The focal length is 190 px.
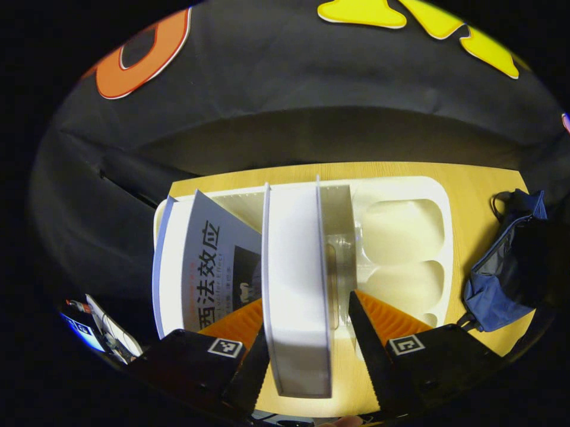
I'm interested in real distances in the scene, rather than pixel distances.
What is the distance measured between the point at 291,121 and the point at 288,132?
0.03 meters

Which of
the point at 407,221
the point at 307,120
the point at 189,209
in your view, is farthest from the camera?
the point at 307,120

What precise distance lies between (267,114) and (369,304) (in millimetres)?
300

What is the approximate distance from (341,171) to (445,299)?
32.3cm

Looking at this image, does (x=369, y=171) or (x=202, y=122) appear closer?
(x=202, y=122)

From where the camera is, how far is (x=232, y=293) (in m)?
0.15

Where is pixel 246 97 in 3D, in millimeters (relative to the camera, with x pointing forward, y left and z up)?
(223, 65, 190)

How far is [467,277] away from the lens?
0.745 ft

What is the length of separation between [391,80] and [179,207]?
291 mm

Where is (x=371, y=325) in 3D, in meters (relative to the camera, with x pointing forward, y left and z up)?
(0.080, -0.045, -0.072)

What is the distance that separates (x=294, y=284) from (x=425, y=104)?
1.035 ft

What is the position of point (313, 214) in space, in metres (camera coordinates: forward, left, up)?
(0.106, -0.016, -0.001)

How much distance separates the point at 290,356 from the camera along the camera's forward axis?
0.246ft

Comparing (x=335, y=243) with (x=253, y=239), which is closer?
(x=253, y=239)

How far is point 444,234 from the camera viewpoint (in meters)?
0.13

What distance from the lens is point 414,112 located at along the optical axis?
0.656ft

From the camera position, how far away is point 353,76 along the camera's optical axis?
170 millimetres

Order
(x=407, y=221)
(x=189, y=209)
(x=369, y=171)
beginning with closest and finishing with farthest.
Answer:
(x=189, y=209), (x=407, y=221), (x=369, y=171)

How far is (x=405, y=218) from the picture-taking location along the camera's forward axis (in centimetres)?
15.9

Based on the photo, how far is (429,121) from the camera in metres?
0.21

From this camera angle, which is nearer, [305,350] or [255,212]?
[305,350]

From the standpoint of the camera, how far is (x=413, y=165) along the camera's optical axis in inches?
13.23

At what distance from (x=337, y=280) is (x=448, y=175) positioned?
37.3 cm
